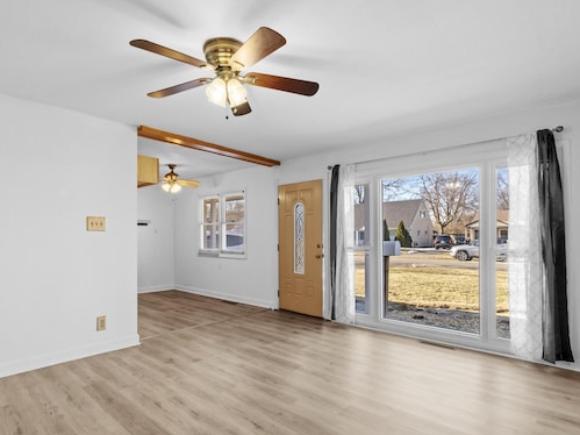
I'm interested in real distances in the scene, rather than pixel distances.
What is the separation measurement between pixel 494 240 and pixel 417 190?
116cm

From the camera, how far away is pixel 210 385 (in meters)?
2.83

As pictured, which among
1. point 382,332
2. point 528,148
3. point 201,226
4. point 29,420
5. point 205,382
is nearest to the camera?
point 29,420

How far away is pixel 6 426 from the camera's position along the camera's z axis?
7.22ft

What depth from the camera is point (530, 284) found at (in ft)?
11.1

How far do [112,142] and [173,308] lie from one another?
10.1ft

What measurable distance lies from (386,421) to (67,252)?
324cm

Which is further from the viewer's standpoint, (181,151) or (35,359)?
(181,151)

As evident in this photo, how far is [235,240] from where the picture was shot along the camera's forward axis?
22.5 ft

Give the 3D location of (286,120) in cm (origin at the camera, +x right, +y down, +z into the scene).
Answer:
(-4, -105, 381)

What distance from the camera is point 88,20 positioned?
2.02 m

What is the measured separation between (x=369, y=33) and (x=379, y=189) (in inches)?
107

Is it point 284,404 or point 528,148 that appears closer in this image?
point 284,404

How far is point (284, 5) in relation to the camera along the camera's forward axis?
6.30ft

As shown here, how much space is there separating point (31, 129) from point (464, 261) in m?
4.86

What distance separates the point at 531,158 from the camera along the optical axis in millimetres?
3434

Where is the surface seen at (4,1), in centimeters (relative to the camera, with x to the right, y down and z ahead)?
(-153, -115, 186)

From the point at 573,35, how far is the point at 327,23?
156cm

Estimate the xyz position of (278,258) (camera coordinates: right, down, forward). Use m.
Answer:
(-0.20, 0.69, 5.79)

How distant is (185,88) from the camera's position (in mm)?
2433

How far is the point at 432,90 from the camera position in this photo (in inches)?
120

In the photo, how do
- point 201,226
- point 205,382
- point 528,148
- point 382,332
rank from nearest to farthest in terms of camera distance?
point 205,382 → point 528,148 → point 382,332 → point 201,226
